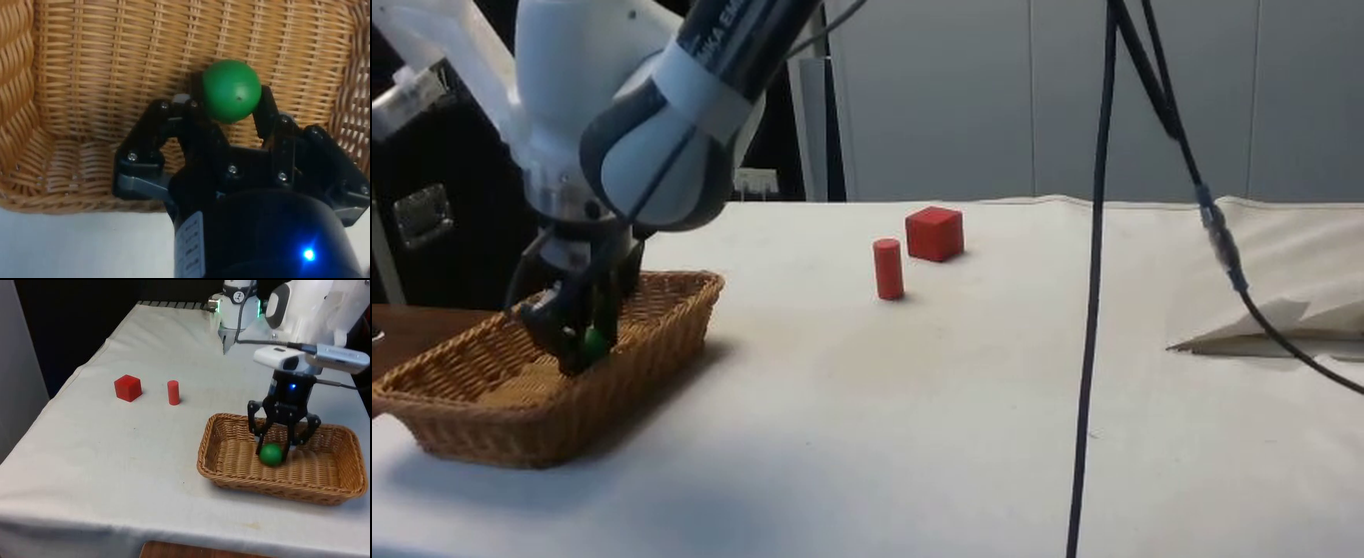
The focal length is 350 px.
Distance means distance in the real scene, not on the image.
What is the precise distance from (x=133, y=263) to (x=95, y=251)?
0.038 meters

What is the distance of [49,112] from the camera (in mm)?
254

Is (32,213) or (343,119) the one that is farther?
(343,119)

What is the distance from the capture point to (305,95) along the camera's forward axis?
296 mm

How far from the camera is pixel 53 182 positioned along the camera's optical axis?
0.763ft

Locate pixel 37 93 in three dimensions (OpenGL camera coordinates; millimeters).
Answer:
(-105, 37, -249)

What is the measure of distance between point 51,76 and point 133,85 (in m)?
0.057

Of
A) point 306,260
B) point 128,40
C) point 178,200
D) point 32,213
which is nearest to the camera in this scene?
point 306,260

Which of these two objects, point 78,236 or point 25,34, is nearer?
point 25,34

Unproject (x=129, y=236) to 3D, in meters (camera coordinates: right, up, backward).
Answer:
(-0.051, -0.082, -0.319)

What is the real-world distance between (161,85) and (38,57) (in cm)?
8.6

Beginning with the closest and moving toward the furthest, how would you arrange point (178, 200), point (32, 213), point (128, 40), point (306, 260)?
point (306, 260)
point (178, 200)
point (32, 213)
point (128, 40)

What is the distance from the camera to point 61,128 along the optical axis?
25.9 cm

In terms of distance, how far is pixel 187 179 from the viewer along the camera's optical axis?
0.145 meters

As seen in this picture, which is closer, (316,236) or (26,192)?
(316,236)

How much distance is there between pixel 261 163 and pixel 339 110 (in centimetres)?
18.9

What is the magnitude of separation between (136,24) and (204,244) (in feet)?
0.592

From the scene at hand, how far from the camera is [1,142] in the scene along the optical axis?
0.719 feet

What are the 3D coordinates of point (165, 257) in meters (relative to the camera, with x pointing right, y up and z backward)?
(-0.020, -0.107, -0.337)

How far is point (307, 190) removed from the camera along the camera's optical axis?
13.8 cm

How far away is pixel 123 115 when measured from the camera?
267mm

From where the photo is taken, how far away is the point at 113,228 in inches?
12.30

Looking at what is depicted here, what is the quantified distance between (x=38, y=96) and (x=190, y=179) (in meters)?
0.156
